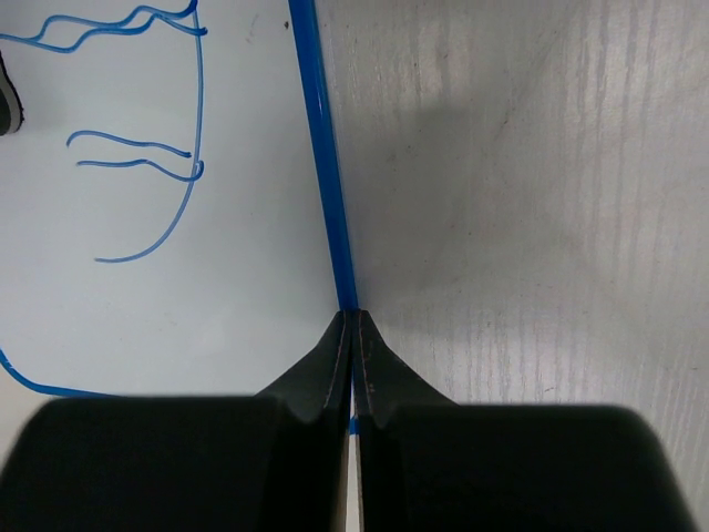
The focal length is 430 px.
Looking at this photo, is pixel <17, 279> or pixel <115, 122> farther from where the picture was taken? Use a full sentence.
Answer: Between pixel <17, 279> and pixel <115, 122>, the greater distance from the camera belongs to pixel <17, 279>.
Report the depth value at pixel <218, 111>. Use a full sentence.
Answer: The z-distance from the camera to pixel <218, 111> is 5.2 inches.
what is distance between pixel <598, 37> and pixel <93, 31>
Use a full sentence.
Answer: Taking depth into account, pixel <598, 37> and pixel <93, 31> are 5.6 inches apart.
